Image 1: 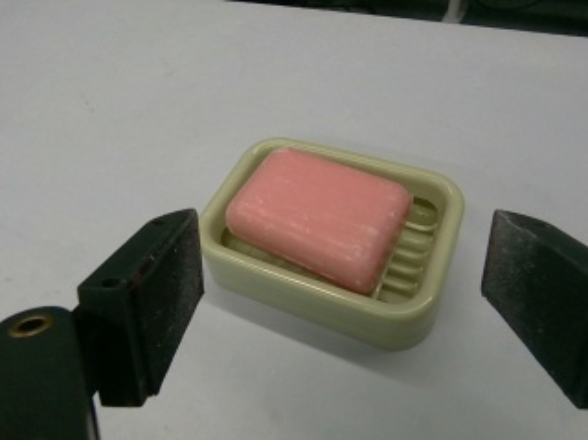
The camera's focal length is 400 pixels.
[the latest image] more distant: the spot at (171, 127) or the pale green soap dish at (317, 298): The spot at (171, 127)
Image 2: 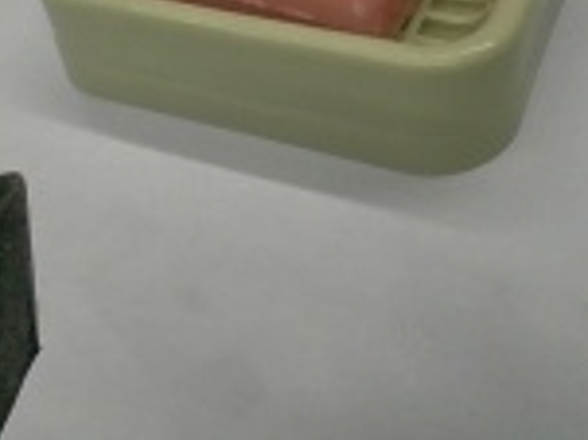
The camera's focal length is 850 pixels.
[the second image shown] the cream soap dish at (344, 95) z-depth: 0.183m
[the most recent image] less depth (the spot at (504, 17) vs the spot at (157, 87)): The spot at (504, 17)
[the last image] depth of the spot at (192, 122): 0.211m
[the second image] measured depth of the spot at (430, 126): 0.181m
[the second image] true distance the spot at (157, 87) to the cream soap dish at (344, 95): 0.050m
